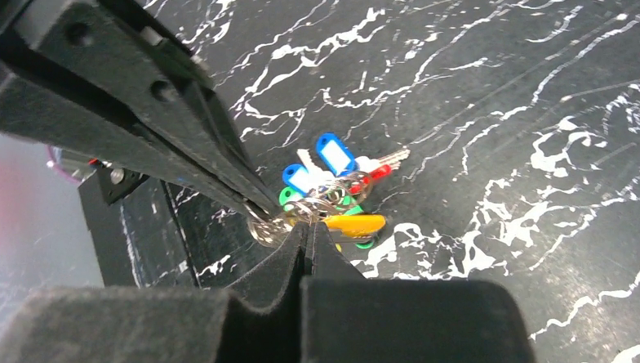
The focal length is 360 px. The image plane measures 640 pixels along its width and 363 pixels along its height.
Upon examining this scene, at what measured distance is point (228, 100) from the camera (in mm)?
376

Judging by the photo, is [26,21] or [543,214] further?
[543,214]

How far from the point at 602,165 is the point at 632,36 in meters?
0.09

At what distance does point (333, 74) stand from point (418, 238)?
166mm

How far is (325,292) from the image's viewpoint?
0.03 m

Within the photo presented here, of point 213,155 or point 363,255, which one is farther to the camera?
point 363,255

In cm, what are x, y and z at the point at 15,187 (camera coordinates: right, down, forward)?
(-44.4, 0.9, 52.2)

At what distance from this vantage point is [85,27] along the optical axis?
119mm

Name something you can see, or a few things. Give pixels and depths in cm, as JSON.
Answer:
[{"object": "keys", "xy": [334, 190], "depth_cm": 17.1}]

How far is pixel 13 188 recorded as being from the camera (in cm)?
52.4

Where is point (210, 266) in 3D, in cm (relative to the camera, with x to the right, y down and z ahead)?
(-10.8, 8.4, 35.0)

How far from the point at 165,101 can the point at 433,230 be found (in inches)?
8.12

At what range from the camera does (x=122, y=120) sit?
5.74 inches

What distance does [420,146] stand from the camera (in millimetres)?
284

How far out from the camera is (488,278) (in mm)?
247

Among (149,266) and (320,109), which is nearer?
(320,109)

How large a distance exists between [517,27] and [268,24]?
0.24 metres

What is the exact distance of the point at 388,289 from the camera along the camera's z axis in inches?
1.30
